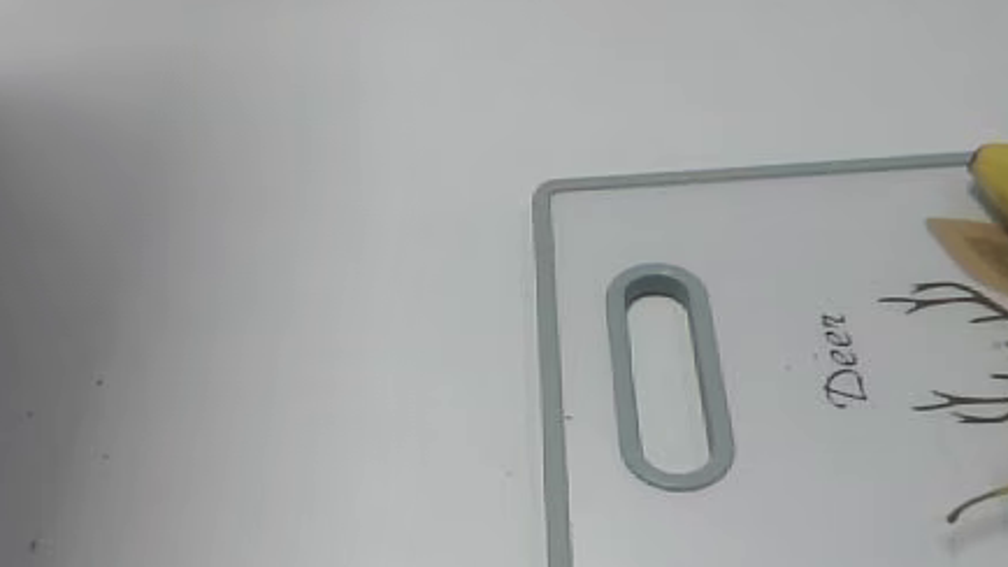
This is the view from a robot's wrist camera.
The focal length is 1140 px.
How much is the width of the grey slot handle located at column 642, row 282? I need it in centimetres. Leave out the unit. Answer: 4.0
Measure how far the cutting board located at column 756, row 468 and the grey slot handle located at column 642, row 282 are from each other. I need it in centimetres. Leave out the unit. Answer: 9.9
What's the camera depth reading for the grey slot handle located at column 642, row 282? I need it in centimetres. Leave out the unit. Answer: 45.5
